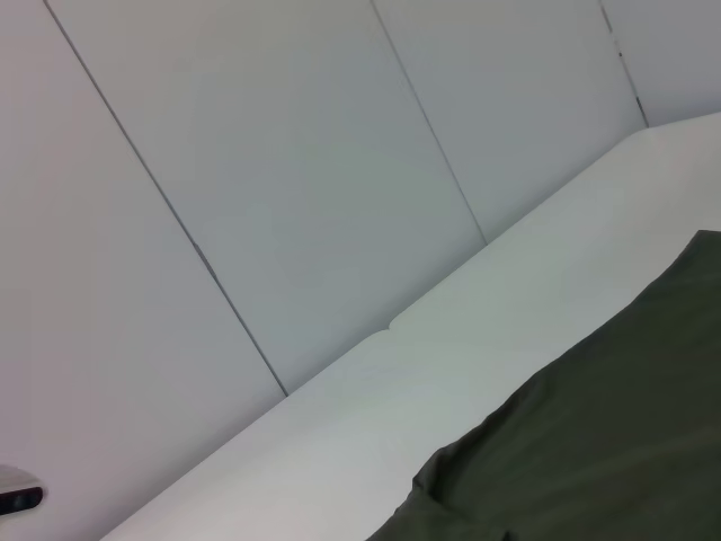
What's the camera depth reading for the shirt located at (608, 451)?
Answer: 47.4 cm
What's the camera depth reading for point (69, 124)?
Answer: 76.5 cm
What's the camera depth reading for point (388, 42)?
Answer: 94.2 cm
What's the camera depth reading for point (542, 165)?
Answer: 108.9 cm
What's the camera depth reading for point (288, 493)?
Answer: 65.6 cm
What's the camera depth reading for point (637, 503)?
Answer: 42.0 cm
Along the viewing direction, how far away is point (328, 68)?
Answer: 90.3 cm
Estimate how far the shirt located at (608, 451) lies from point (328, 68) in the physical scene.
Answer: 62.1 cm
